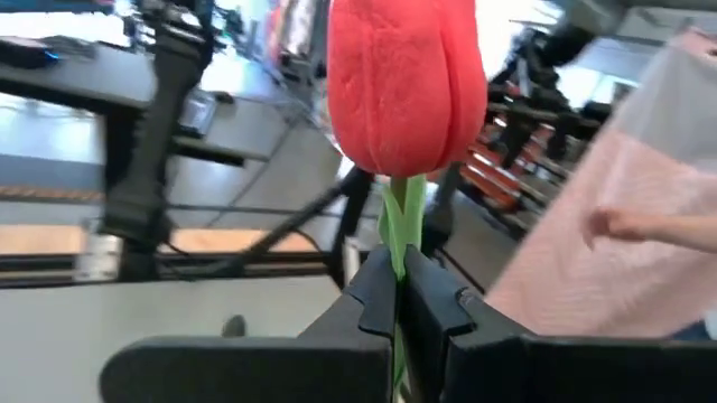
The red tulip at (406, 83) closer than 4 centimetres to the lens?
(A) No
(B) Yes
(A) No
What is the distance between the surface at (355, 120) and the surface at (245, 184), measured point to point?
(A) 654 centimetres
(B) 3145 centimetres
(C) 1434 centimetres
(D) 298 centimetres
(D) 298 centimetres
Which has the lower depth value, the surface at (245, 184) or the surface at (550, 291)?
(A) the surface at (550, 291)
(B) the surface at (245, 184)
(A) the surface at (550, 291)
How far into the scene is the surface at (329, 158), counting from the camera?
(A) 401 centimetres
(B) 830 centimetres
(A) 401 centimetres
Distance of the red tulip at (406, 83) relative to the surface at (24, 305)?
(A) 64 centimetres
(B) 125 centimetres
(A) 64 centimetres
